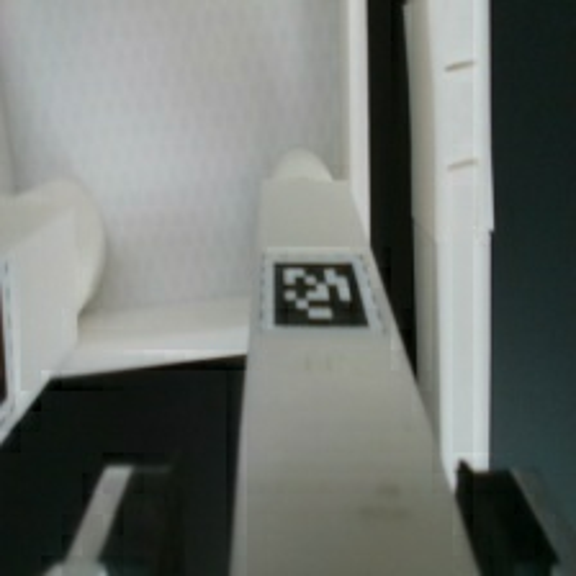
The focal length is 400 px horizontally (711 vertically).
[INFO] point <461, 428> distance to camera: 17 cm.
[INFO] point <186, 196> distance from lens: 18 cm.
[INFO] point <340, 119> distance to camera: 17 cm.
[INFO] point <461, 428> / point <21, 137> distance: 20 cm.
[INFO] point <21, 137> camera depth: 17 cm.
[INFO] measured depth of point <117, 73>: 17 cm.
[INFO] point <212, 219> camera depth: 18 cm.
